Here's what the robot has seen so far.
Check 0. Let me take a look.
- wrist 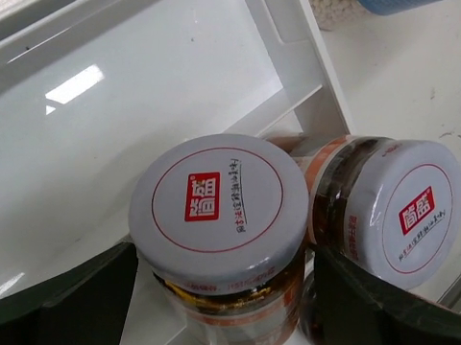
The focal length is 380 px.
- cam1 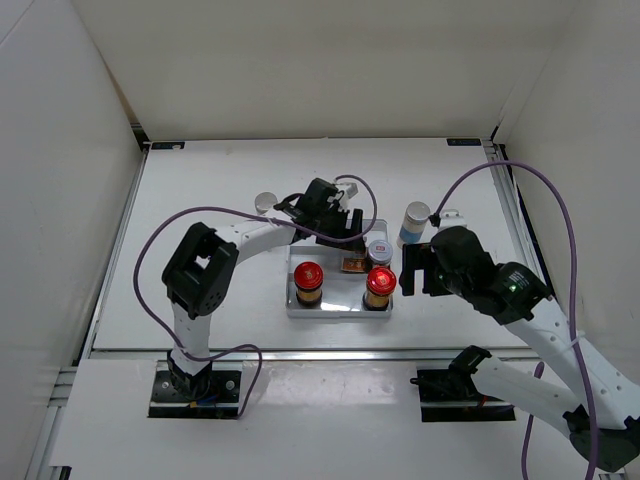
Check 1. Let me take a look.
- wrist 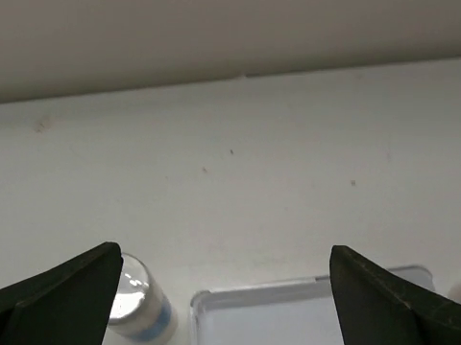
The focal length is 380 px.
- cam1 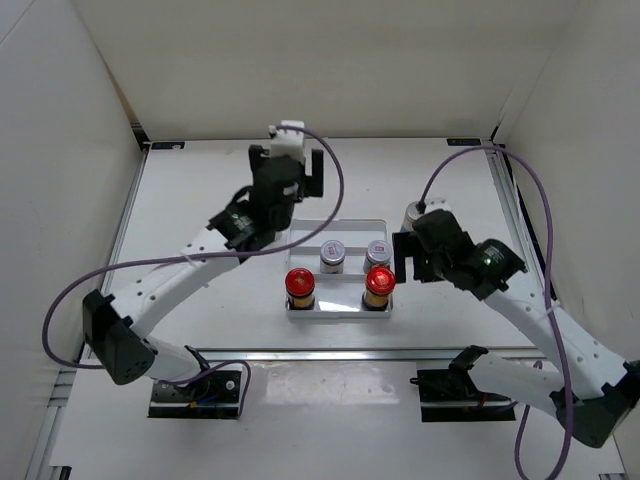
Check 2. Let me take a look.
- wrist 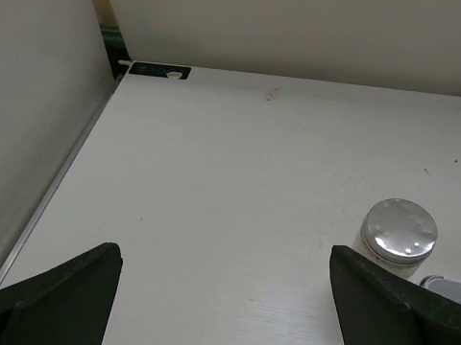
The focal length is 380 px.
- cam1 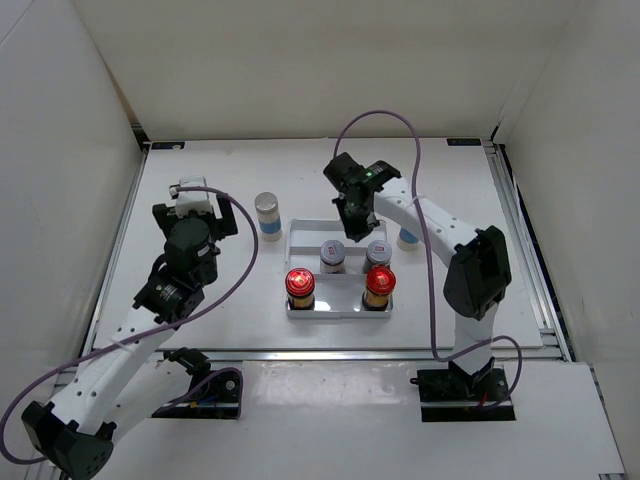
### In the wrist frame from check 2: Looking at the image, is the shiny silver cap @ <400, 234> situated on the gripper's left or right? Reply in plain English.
It's right for the shiny silver cap @ <400, 234>.

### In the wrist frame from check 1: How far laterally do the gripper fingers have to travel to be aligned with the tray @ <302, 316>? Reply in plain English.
3.1 inches right.

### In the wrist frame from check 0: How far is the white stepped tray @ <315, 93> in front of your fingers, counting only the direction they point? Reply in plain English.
3.7 inches ahead.

